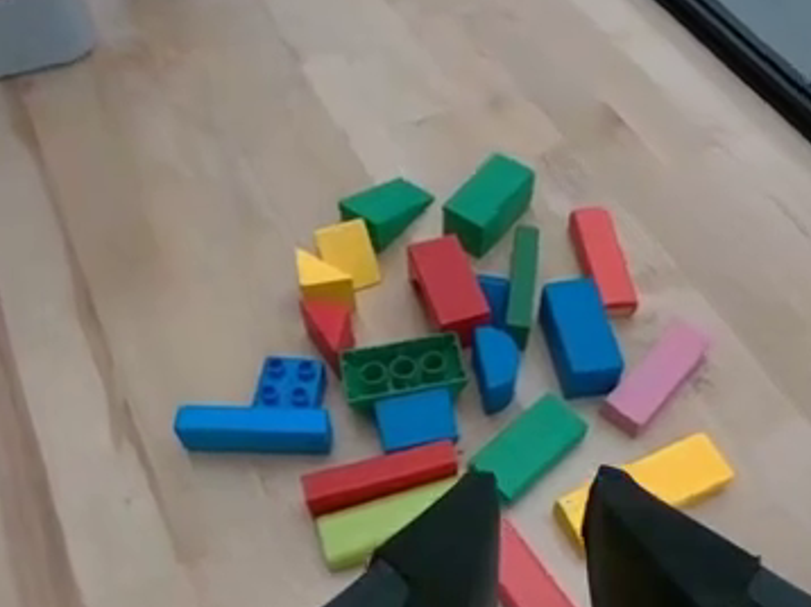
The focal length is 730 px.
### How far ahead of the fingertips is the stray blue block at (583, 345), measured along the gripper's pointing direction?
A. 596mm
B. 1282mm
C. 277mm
C

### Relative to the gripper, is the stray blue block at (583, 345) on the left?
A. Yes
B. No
B

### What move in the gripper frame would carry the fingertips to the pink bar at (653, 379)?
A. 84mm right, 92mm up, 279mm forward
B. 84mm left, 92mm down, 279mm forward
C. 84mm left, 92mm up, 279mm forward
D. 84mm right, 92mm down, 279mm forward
D

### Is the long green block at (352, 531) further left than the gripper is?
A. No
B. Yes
B

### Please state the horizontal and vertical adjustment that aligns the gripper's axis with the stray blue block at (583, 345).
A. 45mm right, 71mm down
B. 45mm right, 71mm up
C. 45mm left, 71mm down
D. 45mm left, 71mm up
A

